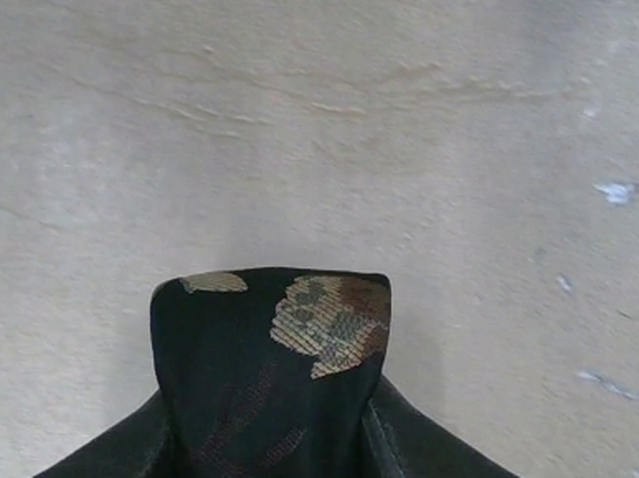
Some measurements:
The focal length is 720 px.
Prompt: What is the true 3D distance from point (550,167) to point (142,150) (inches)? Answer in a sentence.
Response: The actual distance between point (550,167) and point (142,150) is close to 3.5 inches.

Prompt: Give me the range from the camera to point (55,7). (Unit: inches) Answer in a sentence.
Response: Along the camera's viewing axis, point (55,7) is 6.4 inches out.

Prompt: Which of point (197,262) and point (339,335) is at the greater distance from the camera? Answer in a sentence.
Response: For point (197,262) versus point (339,335), the deeper object is point (197,262).

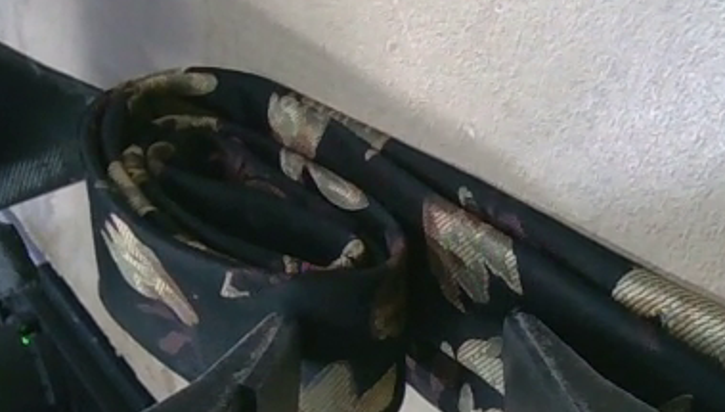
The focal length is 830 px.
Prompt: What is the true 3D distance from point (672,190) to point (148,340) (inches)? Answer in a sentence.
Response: The actual distance between point (672,190) and point (148,340) is close to 4.3 inches.

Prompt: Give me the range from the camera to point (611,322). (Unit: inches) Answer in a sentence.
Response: Along the camera's viewing axis, point (611,322) is 5.1 inches out.

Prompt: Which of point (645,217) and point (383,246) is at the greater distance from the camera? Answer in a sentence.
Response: For point (645,217) versus point (383,246), the deeper object is point (383,246).

